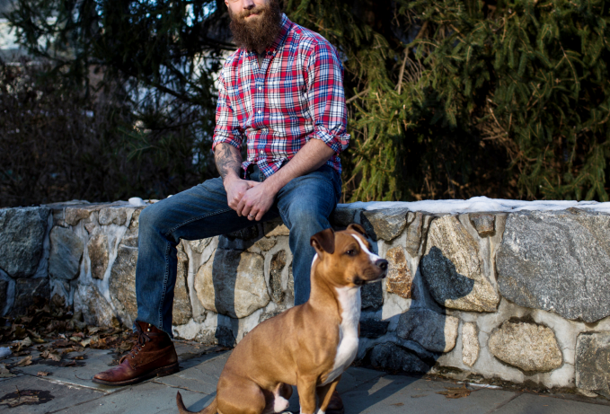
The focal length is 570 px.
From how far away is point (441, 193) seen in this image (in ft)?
19.7

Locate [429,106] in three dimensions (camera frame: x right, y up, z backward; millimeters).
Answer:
(1060, 854, -4767)

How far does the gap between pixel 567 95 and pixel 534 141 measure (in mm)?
445

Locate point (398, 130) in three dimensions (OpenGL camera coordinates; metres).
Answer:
(0.78, 0.64, -4.69)

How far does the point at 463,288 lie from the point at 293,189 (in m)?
0.99

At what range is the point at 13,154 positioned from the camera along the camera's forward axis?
23.3 ft

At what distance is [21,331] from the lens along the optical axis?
13.5 feet

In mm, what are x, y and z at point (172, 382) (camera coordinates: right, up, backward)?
(-687, -912, -3042)

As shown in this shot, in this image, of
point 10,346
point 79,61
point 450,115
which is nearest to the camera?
point 10,346

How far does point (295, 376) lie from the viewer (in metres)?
2.28

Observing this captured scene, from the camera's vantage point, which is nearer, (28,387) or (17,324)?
(28,387)

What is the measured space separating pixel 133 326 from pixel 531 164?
3592 mm

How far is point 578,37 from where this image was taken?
4.14m

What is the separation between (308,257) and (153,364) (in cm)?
107

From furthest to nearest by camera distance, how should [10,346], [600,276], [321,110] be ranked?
[10,346] → [321,110] → [600,276]

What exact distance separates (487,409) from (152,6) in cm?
499

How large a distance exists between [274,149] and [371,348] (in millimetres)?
1228

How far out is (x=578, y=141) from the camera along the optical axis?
4.87 metres

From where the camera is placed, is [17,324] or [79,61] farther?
[79,61]

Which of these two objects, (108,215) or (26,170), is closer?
(108,215)

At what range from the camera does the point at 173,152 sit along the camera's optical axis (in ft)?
18.7

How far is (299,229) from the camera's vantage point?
268cm

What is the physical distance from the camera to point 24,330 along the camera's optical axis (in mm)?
4132
